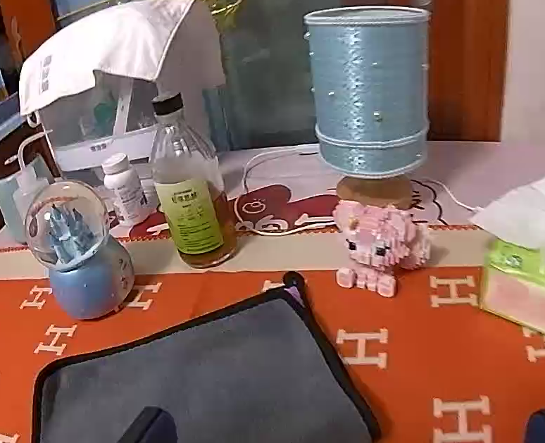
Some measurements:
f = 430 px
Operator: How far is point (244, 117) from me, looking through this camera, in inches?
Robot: 31.3 in
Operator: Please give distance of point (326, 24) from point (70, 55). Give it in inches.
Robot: 15.6 in
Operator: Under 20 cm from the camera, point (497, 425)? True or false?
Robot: false
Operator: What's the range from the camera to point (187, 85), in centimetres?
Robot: 65.6 cm
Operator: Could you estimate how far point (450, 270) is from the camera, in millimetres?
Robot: 422 mm
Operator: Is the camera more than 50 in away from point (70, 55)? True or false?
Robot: false
